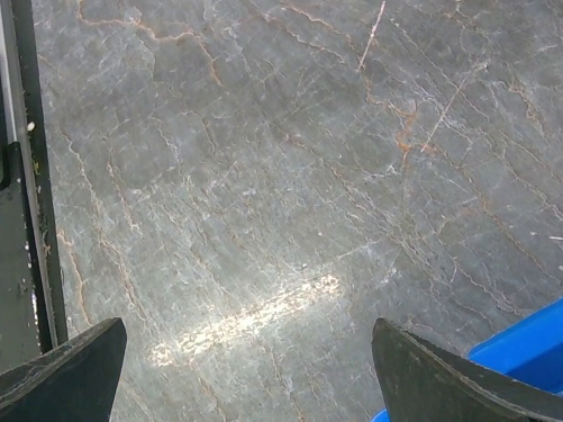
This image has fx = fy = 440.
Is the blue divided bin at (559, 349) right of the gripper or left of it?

Right.

